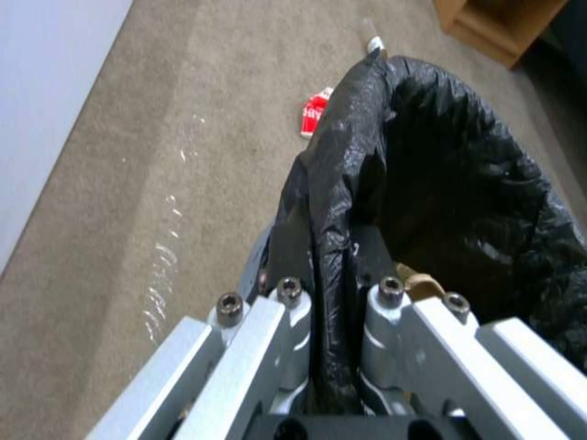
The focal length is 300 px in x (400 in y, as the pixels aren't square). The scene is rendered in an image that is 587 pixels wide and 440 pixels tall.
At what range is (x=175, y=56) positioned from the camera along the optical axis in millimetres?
725

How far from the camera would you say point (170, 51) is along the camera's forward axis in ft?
2.376

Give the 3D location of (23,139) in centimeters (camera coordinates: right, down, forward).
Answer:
(-39.0, -8.3, 43.1)

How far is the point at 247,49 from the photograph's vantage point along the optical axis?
2.717 ft

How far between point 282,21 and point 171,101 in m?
0.441

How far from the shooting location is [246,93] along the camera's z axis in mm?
760

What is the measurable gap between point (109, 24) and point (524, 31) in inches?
65.89

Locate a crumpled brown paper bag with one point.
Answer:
(421, 282)

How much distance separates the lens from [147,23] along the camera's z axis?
0.732 m

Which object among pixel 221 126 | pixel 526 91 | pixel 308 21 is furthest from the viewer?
pixel 526 91

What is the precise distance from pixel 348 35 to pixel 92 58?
0.784m

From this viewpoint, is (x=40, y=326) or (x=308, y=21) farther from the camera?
(x=308, y=21)

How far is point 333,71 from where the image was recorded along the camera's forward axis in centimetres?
92.8

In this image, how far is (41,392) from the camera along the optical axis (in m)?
0.409

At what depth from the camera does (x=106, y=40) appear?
0.629 m

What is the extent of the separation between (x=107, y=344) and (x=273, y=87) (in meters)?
0.581

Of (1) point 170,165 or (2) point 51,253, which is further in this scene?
(1) point 170,165

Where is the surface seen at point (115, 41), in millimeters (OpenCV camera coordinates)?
(-401, -298, 676)
